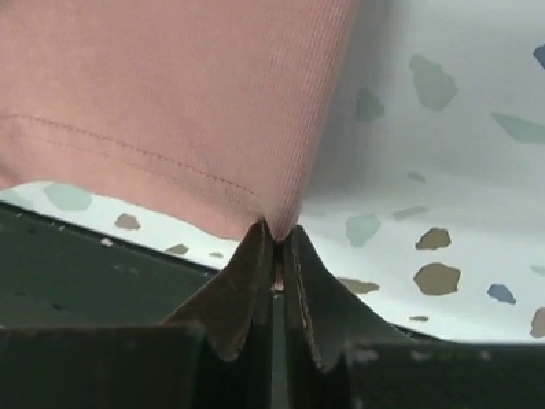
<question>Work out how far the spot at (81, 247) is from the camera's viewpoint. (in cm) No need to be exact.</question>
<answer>21 cm</answer>
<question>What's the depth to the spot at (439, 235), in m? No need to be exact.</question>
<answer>0.16 m</answer>
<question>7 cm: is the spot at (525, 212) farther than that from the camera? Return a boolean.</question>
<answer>true</answer>
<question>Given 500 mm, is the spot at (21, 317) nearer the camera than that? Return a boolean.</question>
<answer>true</answer>
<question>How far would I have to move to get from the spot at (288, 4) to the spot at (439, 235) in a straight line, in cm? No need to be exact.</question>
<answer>8 cm</answer>
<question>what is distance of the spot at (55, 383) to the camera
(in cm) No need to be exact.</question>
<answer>3 cm</answer>
